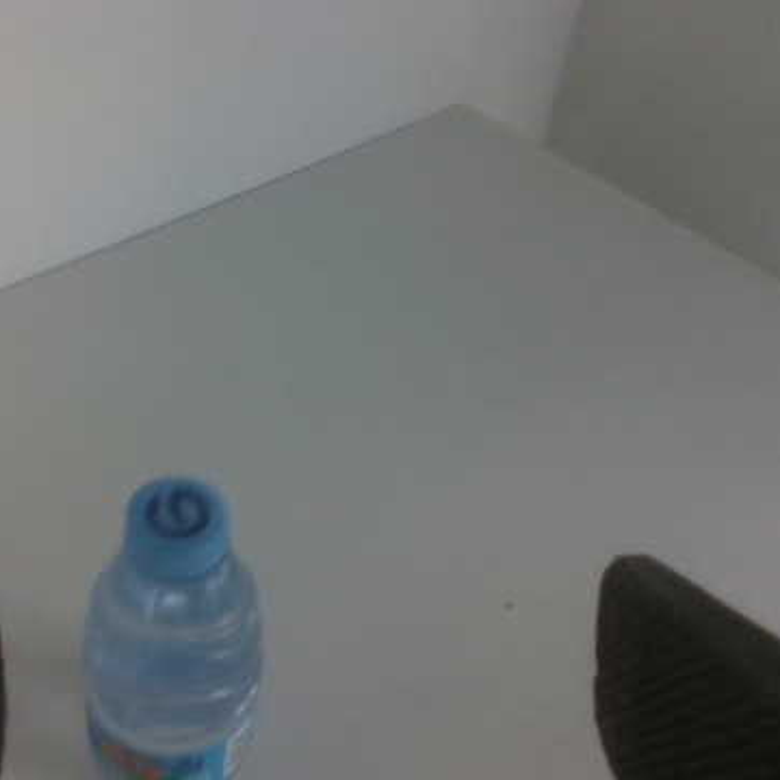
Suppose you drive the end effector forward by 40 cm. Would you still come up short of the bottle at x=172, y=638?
nope
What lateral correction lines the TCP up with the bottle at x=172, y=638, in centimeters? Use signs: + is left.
3.6
